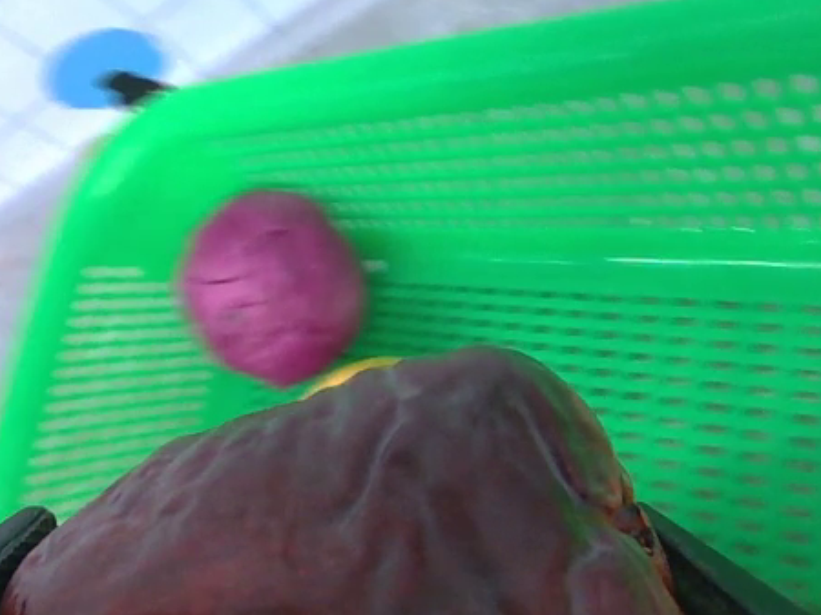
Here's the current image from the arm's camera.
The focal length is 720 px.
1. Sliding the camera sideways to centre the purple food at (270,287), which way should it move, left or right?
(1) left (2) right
(1) left
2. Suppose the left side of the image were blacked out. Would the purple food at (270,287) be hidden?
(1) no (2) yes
(2) yes
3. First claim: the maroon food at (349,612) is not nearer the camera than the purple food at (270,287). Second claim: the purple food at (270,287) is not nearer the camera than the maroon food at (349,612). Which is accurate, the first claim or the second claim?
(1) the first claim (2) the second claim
(2) the second claim
